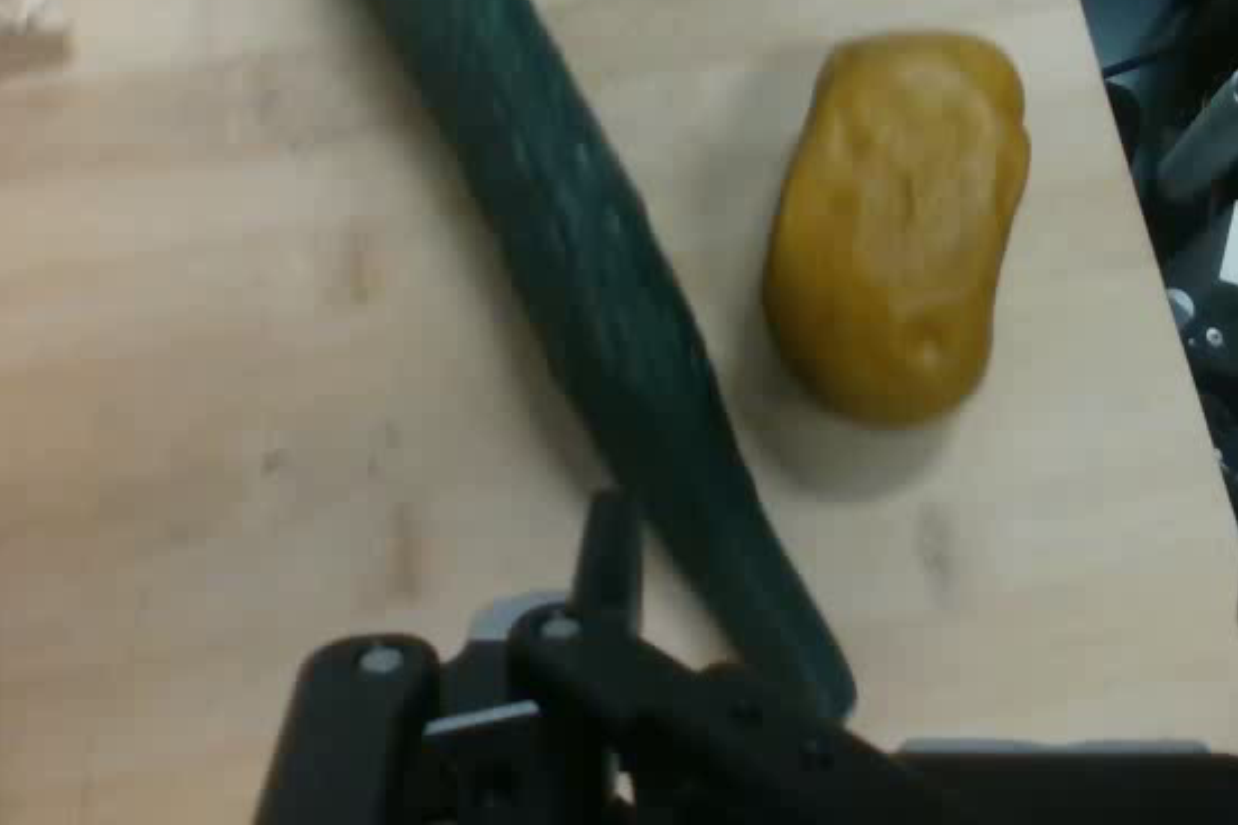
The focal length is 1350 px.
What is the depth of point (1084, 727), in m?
0.314
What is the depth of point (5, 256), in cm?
33.5
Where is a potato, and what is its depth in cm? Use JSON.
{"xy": [904, 184], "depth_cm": 29.5}
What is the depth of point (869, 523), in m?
0.324
